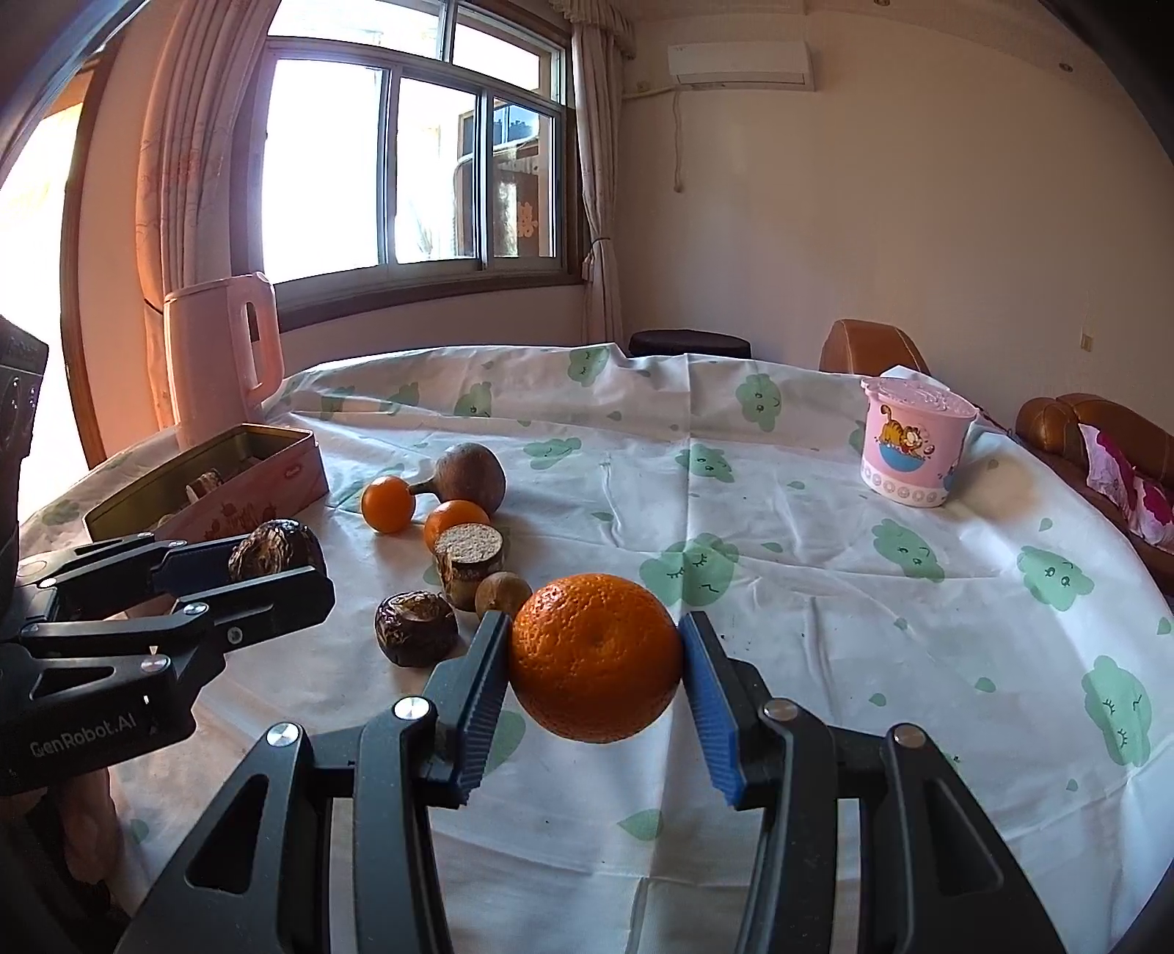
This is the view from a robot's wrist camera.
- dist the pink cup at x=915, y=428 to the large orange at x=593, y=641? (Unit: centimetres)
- about 30.0 cm
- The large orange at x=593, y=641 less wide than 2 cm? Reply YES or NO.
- NO
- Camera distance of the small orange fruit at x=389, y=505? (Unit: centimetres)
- about 25.2 cm
